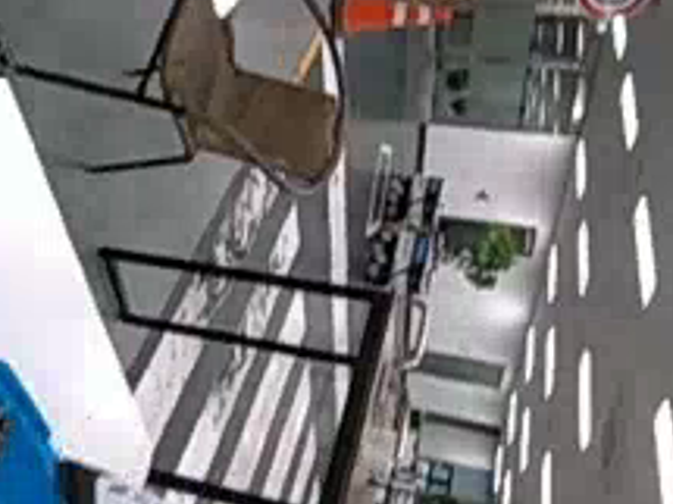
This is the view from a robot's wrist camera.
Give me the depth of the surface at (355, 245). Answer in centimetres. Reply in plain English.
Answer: The range from the camera to the surface at (355, 245) is 727.6 centimetres.
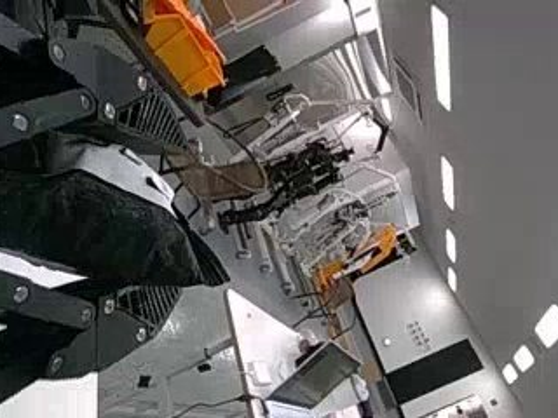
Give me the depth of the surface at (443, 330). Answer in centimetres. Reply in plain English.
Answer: The range from the camera to the surface at (443, 330) is 789.5 centimetres.
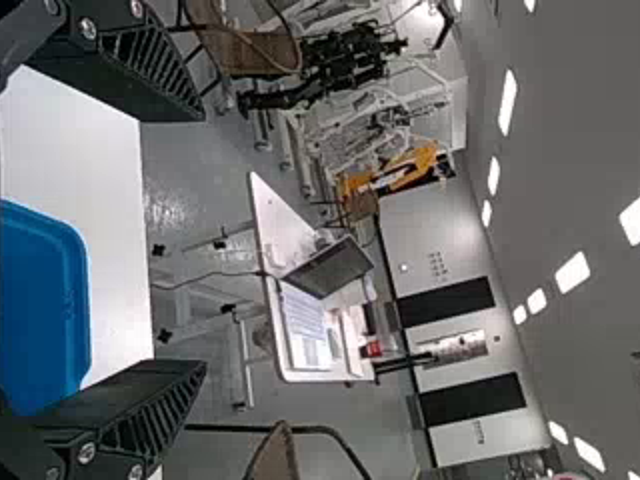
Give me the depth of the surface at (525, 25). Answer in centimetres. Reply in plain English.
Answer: The range from the camera to the surface at (525, 25) is 427.5 centimetres.
